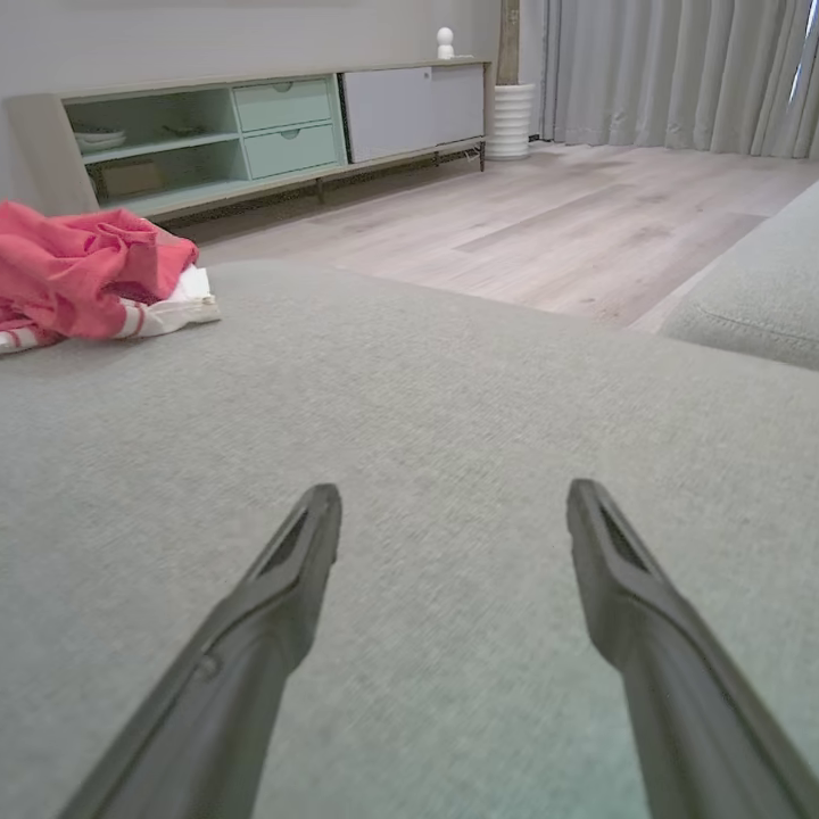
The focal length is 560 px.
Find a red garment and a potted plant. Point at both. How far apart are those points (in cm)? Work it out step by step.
Red garment: at (17, 269), depth ≈ 34.5 cm
Potted plant: at (507, 140), depth ≈ 304.9 cm
Gap across the image ≈ 171.6 cm
Depth gap = 304.9 - 34.5 = 270.4 cm
Distance = √(gap across the image² + depth gap²) = √(171.6² + 270.4²) = 320.3 cm
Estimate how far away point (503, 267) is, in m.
1.644
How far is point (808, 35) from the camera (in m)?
2.649
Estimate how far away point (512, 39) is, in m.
2.905
